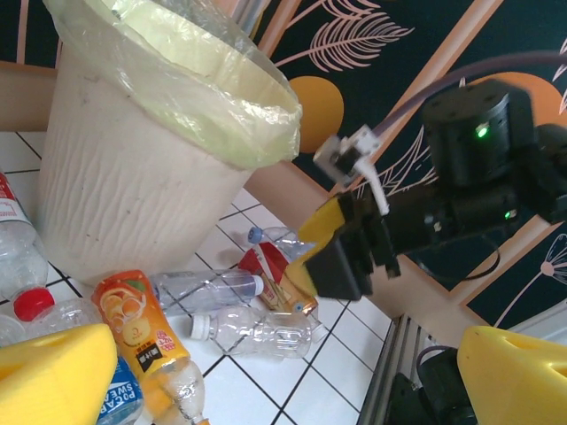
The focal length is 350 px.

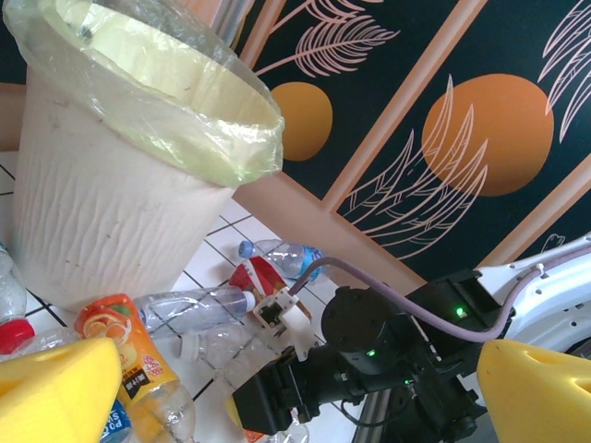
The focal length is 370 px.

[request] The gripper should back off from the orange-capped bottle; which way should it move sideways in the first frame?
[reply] right
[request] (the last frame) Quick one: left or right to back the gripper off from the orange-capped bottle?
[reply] right
